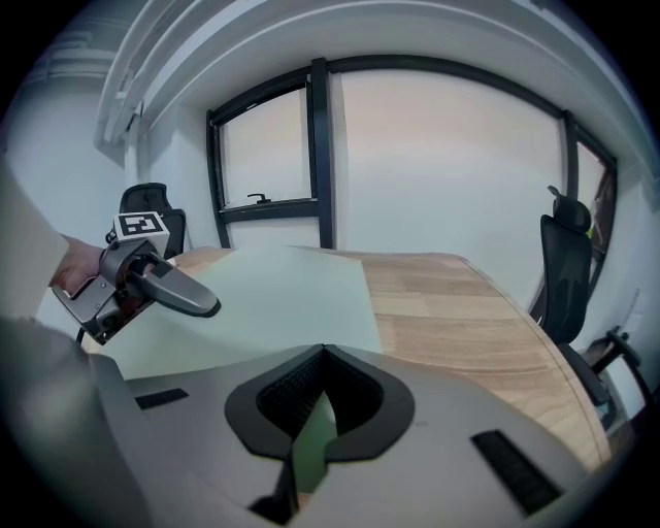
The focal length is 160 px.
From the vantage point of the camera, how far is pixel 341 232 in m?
0.84

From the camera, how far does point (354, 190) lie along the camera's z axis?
0.73 metres

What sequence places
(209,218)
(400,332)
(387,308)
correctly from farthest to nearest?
(209,218), (387,308), (400,332)

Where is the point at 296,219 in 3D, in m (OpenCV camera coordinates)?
(-0.189, -0.278, 0.846)

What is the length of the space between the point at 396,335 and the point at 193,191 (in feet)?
4.03

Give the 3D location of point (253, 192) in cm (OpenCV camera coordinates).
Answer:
(-47.9, -47.5, 86.2)

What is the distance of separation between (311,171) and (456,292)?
0.76m

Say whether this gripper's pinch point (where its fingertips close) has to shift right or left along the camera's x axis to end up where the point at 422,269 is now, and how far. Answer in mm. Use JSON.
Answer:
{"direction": "right", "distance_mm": 257}

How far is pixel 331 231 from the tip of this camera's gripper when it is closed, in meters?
0.72

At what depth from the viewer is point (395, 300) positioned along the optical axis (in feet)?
0.94

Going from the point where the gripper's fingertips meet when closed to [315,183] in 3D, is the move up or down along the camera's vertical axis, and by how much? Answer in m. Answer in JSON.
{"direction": "up", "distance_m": 0.474}

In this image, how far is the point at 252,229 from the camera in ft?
3.11

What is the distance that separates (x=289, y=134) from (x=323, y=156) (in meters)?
0.27

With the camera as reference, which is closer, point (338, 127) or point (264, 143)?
point (338, 127)

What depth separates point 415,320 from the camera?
0.768ft

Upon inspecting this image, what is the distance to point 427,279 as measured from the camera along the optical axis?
0.34 meters

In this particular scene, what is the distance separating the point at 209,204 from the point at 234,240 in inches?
12.03

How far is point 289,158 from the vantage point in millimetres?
727

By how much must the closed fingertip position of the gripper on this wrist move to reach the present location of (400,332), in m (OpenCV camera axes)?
(0.114, 0.044, 0.110)

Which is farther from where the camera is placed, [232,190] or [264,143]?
[232,190]

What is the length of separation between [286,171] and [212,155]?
575 millimetres

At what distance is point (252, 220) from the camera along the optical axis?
89.7cm

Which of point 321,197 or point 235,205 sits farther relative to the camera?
point 235,205

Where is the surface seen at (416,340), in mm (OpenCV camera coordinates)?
(124, 105, 198)

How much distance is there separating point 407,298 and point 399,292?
0.97 inches

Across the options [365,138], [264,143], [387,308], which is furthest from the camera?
[264,143]

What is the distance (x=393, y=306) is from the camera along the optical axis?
0.27 m
